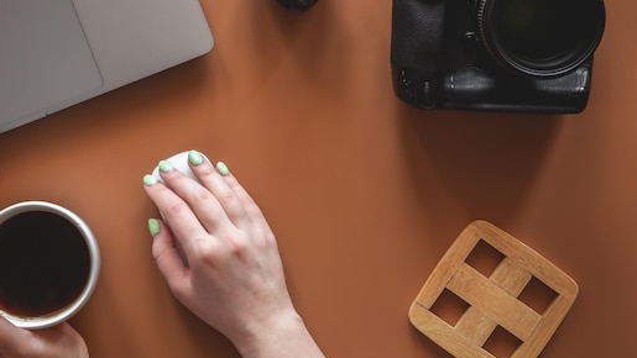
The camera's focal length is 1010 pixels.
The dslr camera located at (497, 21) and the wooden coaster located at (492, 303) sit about 8.8 in from each other.
